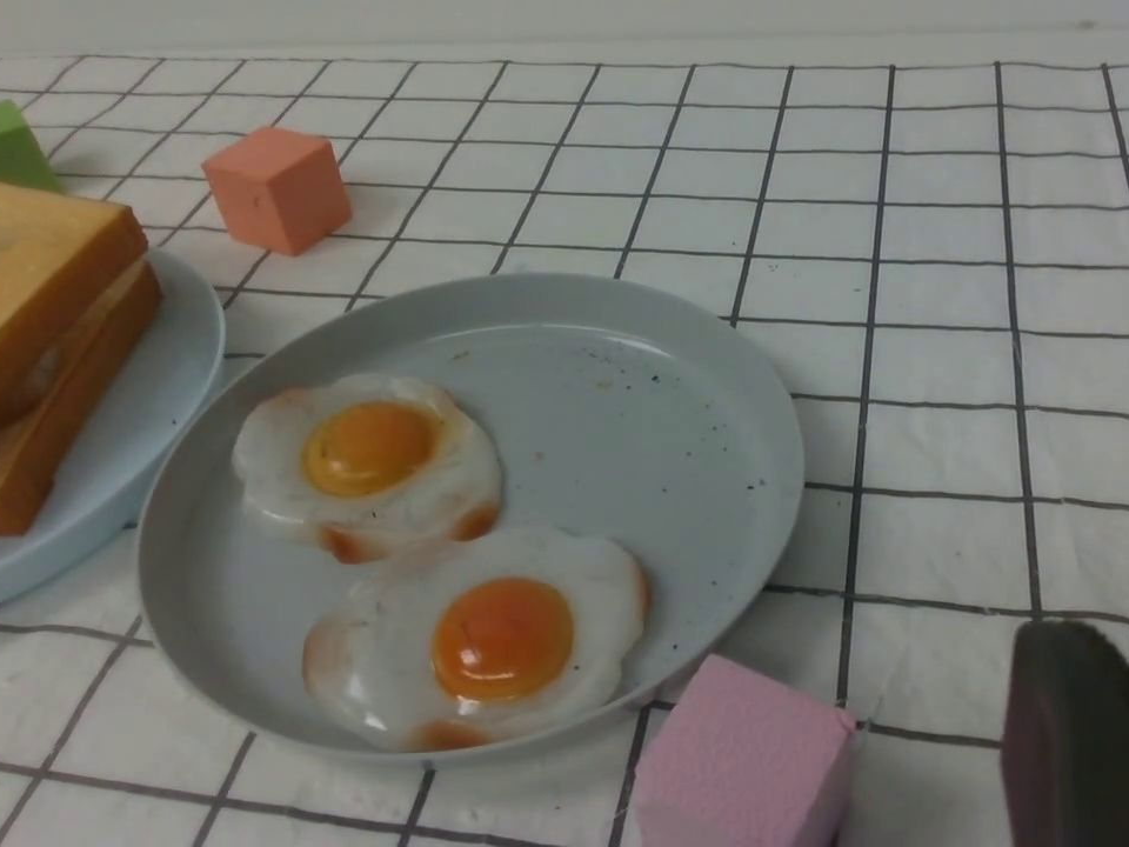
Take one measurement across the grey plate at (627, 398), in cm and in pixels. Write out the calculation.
Physical size ≈ 18.7 cm
Edges: (146, 615), (799, 429)
Size in the image = sqrt((799 - 146)^2 + (615 - 429)^2) = 679 px
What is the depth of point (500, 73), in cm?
53.3
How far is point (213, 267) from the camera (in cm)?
42.4
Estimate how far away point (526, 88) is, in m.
0.518
